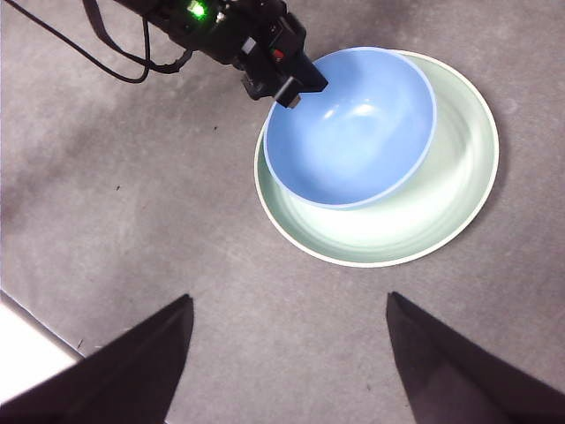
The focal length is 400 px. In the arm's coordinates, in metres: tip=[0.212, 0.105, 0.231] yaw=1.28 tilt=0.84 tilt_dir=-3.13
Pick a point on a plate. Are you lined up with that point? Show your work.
Plate: at (424, 216)
Going straight down, the gripper lands at: (373, 356)
Gap right in the image ≈ 0.051 m
Gap up in the image ≈ 0.106 m
Image right, in the arm's axes = (cos(yaw), sin(yaw)) = (cos(1.28), sin(1.28)) = (0.287, 0.958)
Image up, in the arm's axes = (-sin(yaw), cos(yaw)) = (-0.958, 0.287)
Move = gap right × image right + gap up × image up = 0.051 × (0.287, 0.958) + 0.106 × (-0.958, 0.287) = (-0.087, 0.079) m
New position = tip + move = (0.212, 0.105) + (-0.087, 0.079) = (0.125, 0.184) m
Length of the move = √((-0.087)² + 0.079²) = 0.118 m
Lined up (within 0.02 m)? 0.118 ≥ 0.02, so no
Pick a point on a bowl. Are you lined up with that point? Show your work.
Bowl: at (353, 124)
Going straight down, the gripper lands at: (373, 356)
Gap right in the image ≈ 0.000 m
Gap up in the image ≈ 0.202 m
Image right, in the arm's axes = (cos(yaw), sin(yaw)) = (cos(1.28), sin(1.28)) = (0.287, 0.958)
Image up, in the arm's axes = (-sin(yaw), cos(yaw)) = (-0.958, 0.287)
Move = gap right × image right + gap up × image up = 0.000 × (0.287, 0.958) + 0.202 × (-0.958, 0.287) = (-0.194, 0.058) m
New position = tip + move = (0.212, 0.105) + (-0.194, 0.058) = (0.018, 0.163) m
Length of the move = √((-0.194)² + 0.058²) = 0.202 m
Lined up (within 0.02 m)? 0.202 ≥ 0.02, so no
